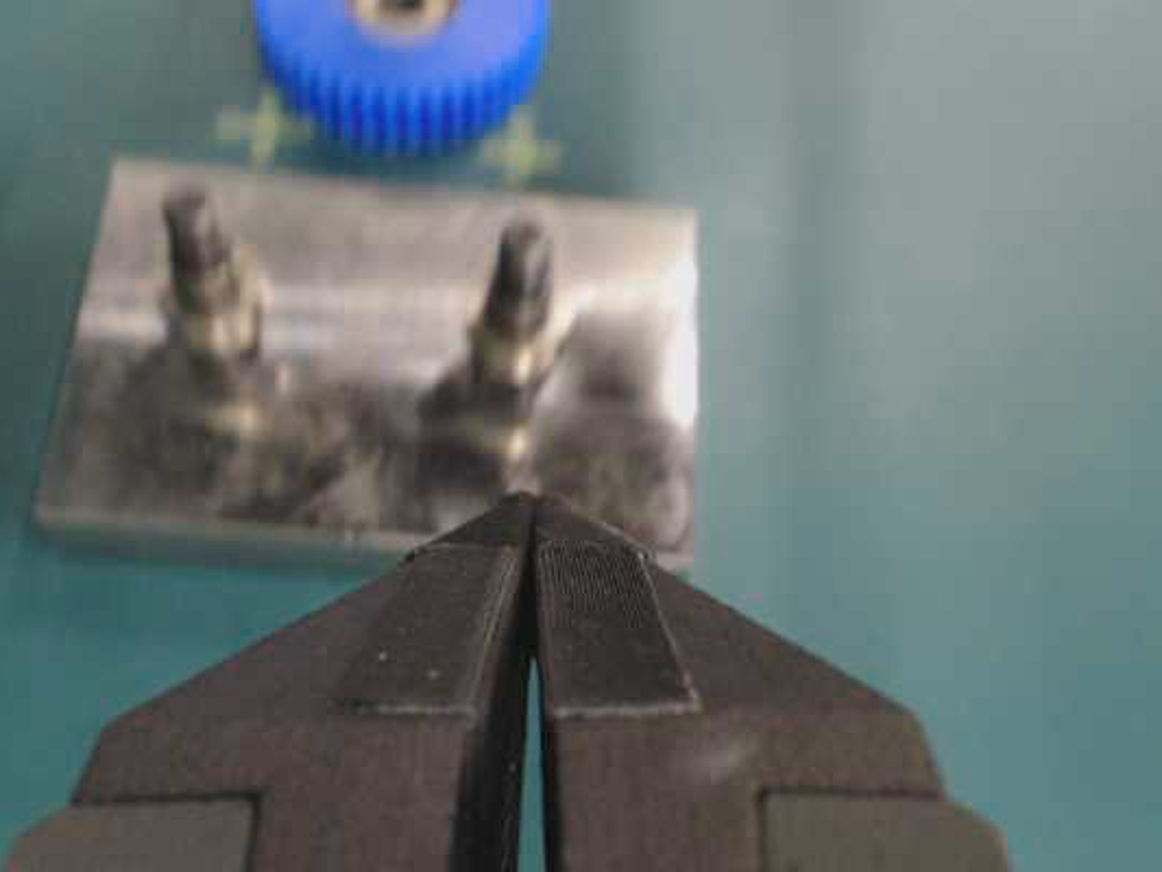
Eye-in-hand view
- camera depth of the plate: 330 millimetres.
- the plate measured length: 148 millimetres.
